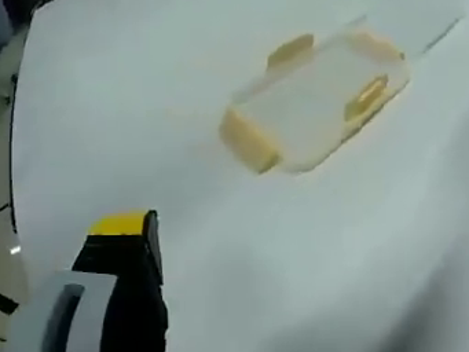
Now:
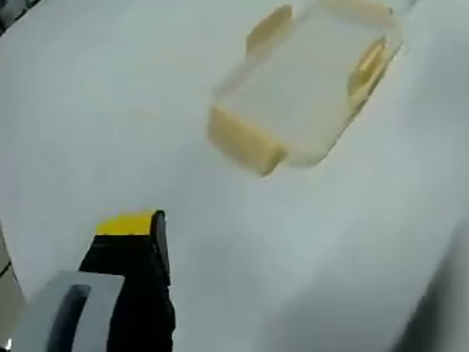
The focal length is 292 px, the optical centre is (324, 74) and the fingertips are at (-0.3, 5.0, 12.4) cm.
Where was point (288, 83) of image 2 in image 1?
[297, 101]
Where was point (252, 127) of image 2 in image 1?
[258, 133]
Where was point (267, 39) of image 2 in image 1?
[287, 60]
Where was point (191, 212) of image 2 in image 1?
[190, 200]
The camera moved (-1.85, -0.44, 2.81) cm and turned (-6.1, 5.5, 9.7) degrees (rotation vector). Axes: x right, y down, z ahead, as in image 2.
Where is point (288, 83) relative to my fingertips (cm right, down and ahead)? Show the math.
Match in image 1: (297, 101)
Lens distortion: small
Without the rotation = (297, 101) rotated by (6.1, -5.5, -9.7) degrees = (271, 77)
Shift in x = 271 - 288 = -17 px
Pixels from centre = 271 - 324 = -53 px
Depth = (focal length * move right - pixels from centre * move ahead) / shift = (292 * (-1.85) - (-53) * 2.81) / (-17) = (-540.2 - (-148.93)) / (-17) = -391.27 / (-17) = 23.0 cm
Right of the camera = (x - centre x) * depth / focal length = (288 - 324) * 23.0 / 292 = -2.8 cm
Down from the camera = (y - centre y) * depth / focal length = (83 - 74) * 23.0 / 292 = 0.7 cm
From the fingertips = (right, down, depth) - fingertips = (-2.8, 0.7, 23.0) - (-0.3, 5.0, 12.4) = (-2.5, -4.3, 10.6) cm
If I closed now, would that point be between the fingertips? no
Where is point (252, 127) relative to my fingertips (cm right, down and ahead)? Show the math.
Match in image 1: (258, 133)
Lens distortion: small
Without the rotation = (258, 133) rotated by (6.1, -5.5, -9.7) degrees = (238, 115)
Shift in x = 238 - 252 = -14 px
Pixels from centre = 238 - 324 = -86 px
Depth = (focal length * move right - pixels from centre * move ahead) / shift = (292 * (-1.85) - (-86) * 2.81) / (-14) = (-540.2 - (-241.66)) / (-14) = -298.54 / (-14) = 21.3 cm
Right of the camera ~ -5.5 cm
Down from the camera ~ 4.0 cm
From the fingertips = (right, down, depth) - fingertips = (-5.5, 4.0, 21.3) - (-0.3, 5.0, 12.4) = (-5.2, -1.0, 8.9) cm
If I closed now, would that point be between the fingertips? no
